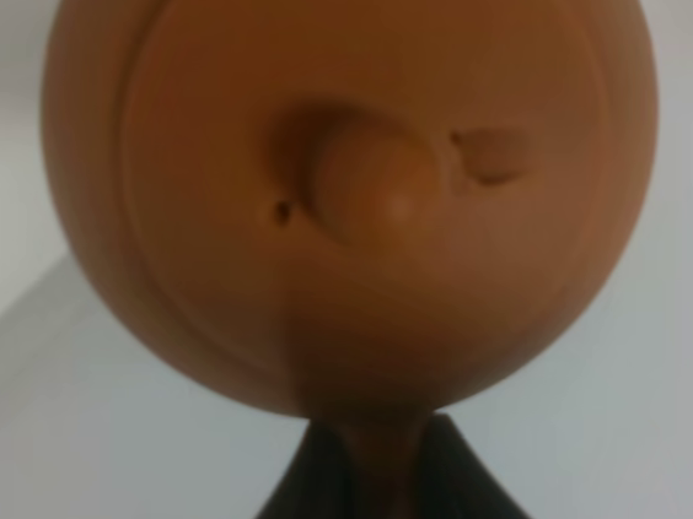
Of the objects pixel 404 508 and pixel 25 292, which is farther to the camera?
pixel 25 292

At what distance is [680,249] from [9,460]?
1.182ft

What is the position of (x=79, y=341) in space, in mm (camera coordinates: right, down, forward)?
(-139, 43, 389)

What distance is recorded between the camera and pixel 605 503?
398 millimetres

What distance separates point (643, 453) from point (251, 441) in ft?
0.671

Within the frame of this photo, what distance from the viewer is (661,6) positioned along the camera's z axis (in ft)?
1.175

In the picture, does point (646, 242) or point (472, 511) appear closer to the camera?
point (472, 511)

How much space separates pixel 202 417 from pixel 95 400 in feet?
0.187

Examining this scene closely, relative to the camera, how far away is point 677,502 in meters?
0.395

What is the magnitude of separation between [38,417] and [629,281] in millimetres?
312

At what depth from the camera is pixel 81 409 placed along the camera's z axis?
15.32 inches

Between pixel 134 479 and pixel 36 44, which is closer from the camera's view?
pixel 36 44

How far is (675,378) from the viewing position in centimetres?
38.3

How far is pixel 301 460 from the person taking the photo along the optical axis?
100 millimetres

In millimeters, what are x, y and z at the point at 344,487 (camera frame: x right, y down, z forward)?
(0, 30, 96)

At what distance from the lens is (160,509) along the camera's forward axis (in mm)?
383

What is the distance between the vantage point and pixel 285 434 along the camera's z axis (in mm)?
384

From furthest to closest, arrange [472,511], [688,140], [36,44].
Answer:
[688,140]
[36,44]
[472,511]

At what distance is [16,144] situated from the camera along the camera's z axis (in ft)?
0.876

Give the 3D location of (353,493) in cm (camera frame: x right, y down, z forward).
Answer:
(0.1, 3.2, 10.2)

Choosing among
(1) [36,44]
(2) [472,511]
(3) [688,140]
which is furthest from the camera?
(3) [688,140]

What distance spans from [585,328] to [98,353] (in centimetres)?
25.2

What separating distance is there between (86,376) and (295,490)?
1.065 ft
